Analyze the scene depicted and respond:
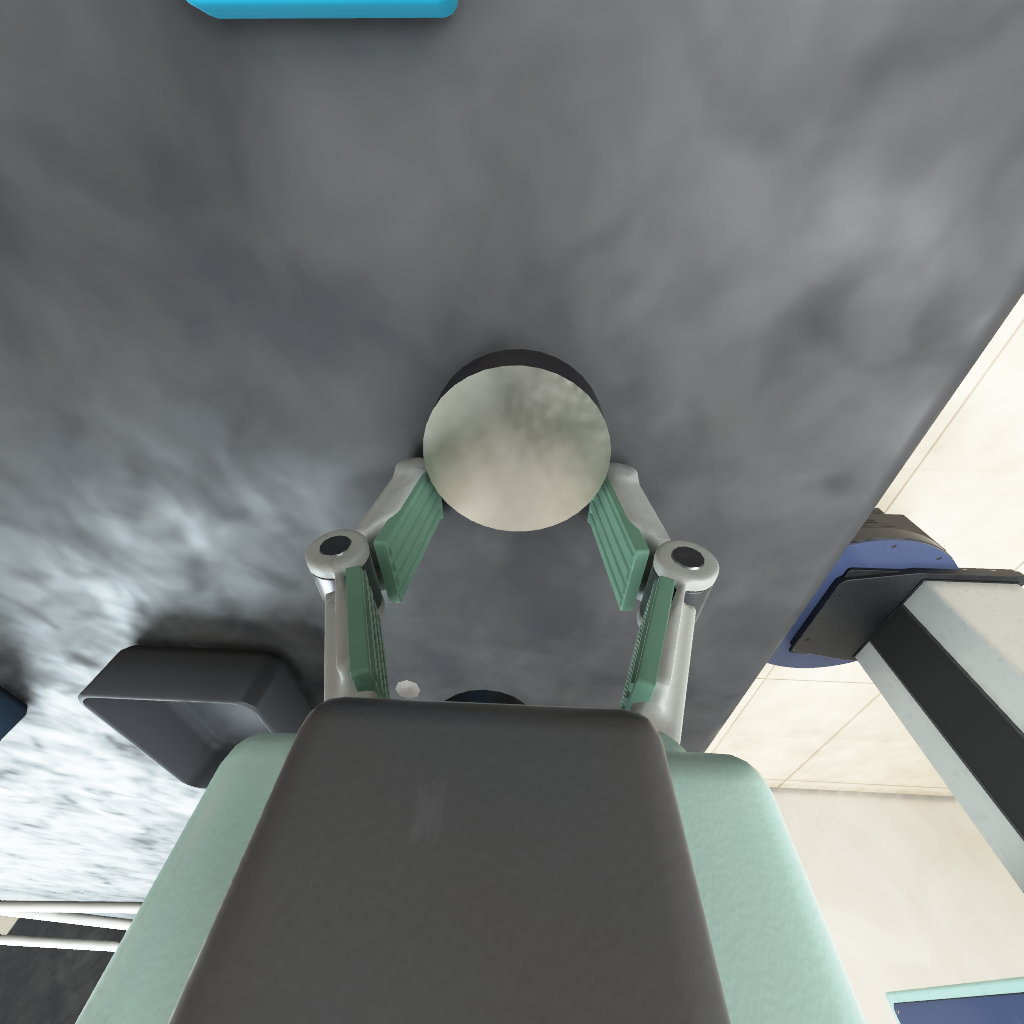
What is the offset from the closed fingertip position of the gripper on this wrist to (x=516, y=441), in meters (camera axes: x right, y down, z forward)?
(0.000, -0.019, -0.020)

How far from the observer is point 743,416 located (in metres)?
0.12

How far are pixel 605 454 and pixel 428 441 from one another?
0.05m

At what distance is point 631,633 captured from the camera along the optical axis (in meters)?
0.19

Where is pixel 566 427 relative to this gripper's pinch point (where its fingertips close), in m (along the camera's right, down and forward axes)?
(0.015, -0.022, -0.023)

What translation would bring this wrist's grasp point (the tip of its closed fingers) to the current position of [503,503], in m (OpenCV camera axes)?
(-0.004, -0.001, -0.006)

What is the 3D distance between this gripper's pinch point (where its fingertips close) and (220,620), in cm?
17.0

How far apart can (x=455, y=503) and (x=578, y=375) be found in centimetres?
5.5

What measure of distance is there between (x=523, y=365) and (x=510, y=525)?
5.3 centimetres

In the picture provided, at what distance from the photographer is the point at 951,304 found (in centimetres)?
10.4

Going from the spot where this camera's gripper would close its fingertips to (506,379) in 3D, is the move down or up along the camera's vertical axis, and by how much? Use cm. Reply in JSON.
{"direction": "up", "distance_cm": 3.3}

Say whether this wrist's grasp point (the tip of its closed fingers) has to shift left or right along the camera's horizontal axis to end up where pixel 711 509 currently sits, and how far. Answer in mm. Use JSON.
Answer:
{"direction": "right", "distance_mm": 72}

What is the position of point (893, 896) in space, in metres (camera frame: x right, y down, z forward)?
(1.661, 1.674, 1.744)

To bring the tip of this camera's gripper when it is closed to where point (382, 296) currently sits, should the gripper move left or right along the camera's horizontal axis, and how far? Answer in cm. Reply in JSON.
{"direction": "left", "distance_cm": 3.6}

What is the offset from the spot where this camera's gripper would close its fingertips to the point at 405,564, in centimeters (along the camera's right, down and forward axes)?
(-3.2, 1.7, -2.0)

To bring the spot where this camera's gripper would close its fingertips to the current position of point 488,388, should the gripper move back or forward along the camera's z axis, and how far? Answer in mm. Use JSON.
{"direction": "back", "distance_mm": 29}

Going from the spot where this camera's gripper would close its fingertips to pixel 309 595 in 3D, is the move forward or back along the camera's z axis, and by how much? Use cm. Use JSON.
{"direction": "forward", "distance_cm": 4.9}

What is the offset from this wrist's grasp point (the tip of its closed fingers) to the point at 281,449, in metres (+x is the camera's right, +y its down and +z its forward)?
(-0.081, -0.020, 0.003)

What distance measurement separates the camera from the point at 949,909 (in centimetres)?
171.3

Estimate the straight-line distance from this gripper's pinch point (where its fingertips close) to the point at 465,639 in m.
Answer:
0.10
